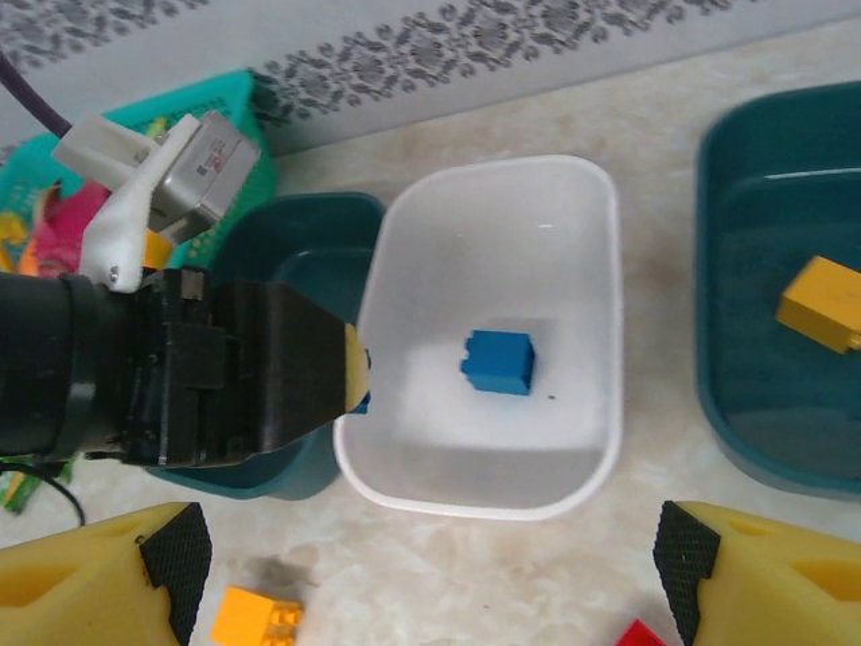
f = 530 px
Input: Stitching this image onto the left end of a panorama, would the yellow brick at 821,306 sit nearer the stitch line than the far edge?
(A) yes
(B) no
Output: A
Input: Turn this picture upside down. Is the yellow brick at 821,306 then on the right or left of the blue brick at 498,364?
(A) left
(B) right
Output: A
